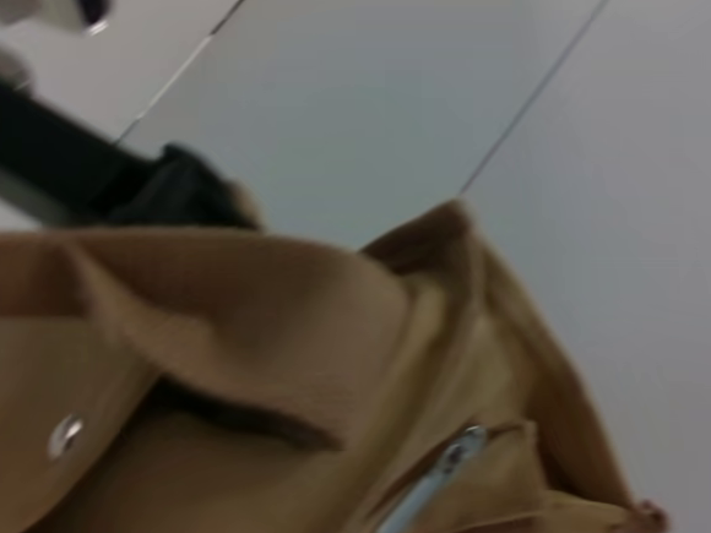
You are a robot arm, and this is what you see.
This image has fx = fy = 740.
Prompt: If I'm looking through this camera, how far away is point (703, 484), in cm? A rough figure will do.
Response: 49

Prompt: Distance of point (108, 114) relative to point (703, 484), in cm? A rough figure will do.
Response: 66

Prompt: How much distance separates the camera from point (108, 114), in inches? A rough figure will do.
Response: 32

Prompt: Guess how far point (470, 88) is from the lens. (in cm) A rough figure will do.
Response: 70

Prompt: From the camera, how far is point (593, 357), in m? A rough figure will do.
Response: 0.55

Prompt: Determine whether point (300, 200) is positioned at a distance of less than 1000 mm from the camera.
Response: Yep

